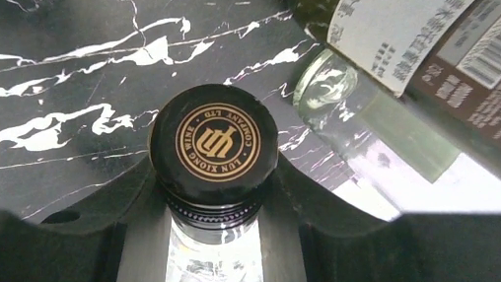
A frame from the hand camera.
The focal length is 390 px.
Query: What does the gold logo at (x=218, y=144) measure across? Round it. Reply in plain English.
Result: Something like 2 cm.
Query: At what distance from the camera does the gold logo at (x=218, y=144) appear? Round it. Reply in plain English.
Result: The camera is 11 cm from the gold logo at (x=218, y=144).
Query: Say the depth of the bottle at (x=424, y=13). Round it. Reply in plain English.
Result: Its depth is about 15 cm.
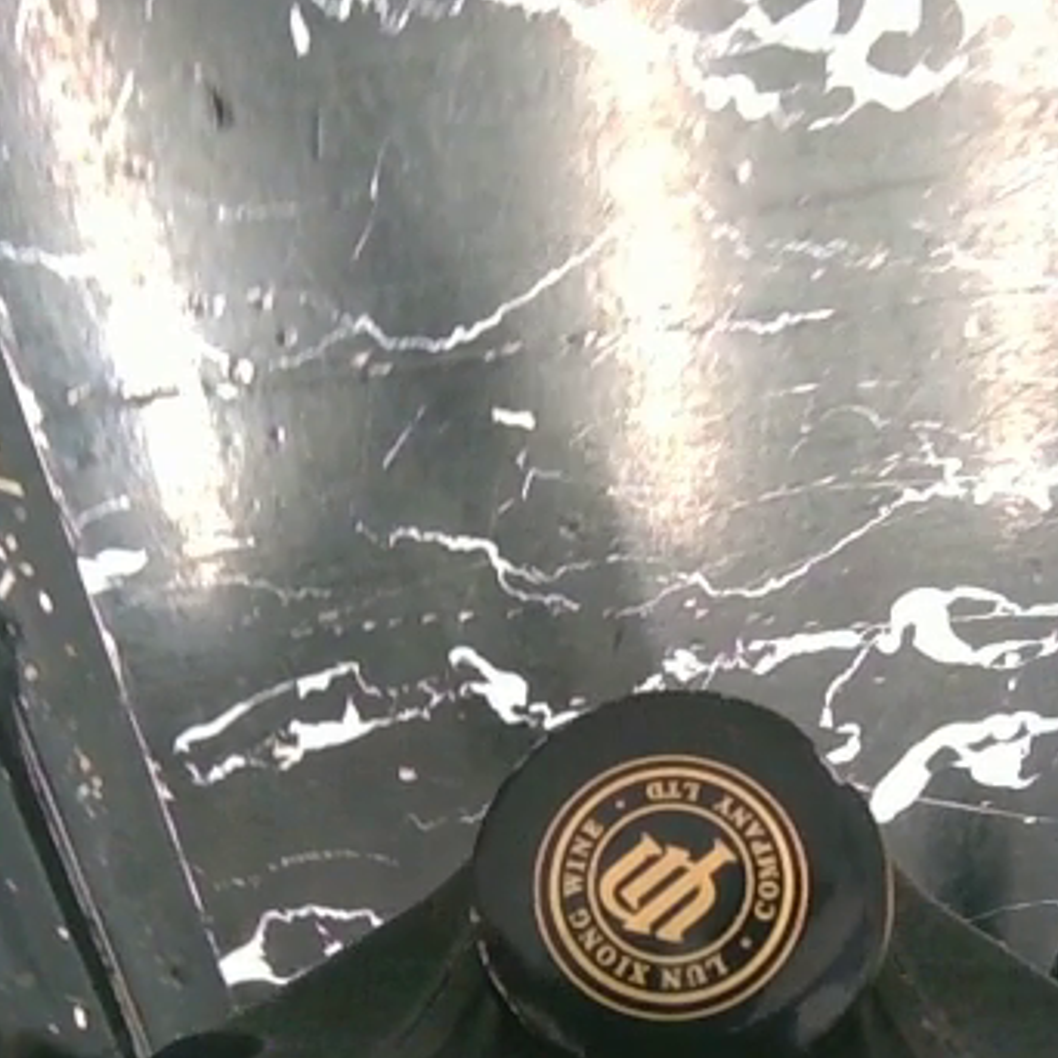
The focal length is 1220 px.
Query: At what distance from the camera does the gold logo at (x=672, y=864) appear? Round it. Reply in plain English.
Result: The camera is 9 cm from the gold logo at (x=672, y=864).
